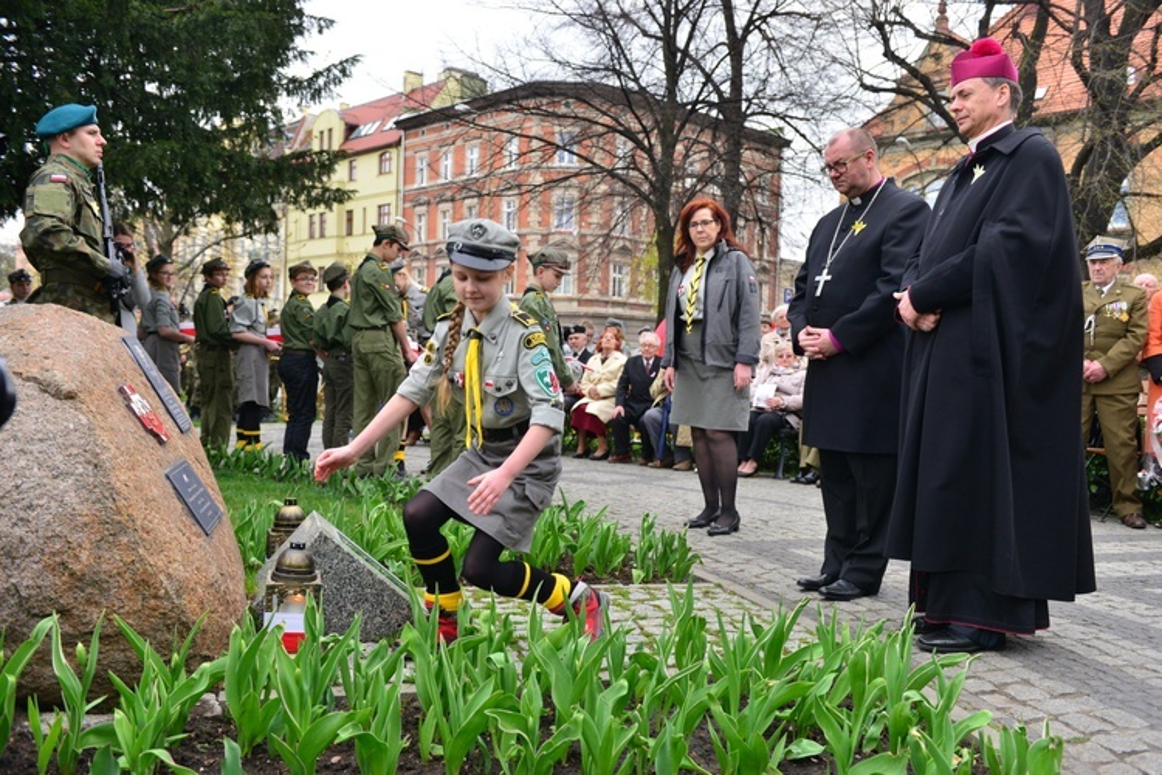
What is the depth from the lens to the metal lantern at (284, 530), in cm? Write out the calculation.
Opposite edges: (298, 504), (266, 556)
Real span parallel to the image plane ≈ 28.1 cm
Apparent span = √((298 − 266)² + (556 − 504)²) = 61 px
Focal length ≈ 1120 px
Distance from the camera = focal length × real span ÷ apparent span = 1120 × 28.1 ÷ 61 = 515.9 cm
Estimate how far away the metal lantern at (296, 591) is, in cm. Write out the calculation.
Opposite edges: (299, 542), (290, 654)
Real span parallel to the image plane ≈ 37.8 cm
Apparent span = √((299 − 290)² + (654 − 542)²) = 112 px
Distance from the camera = focal length × real span ÷ apparent span = 1120 × 37.8 ÷ 112 = 378.0 cm
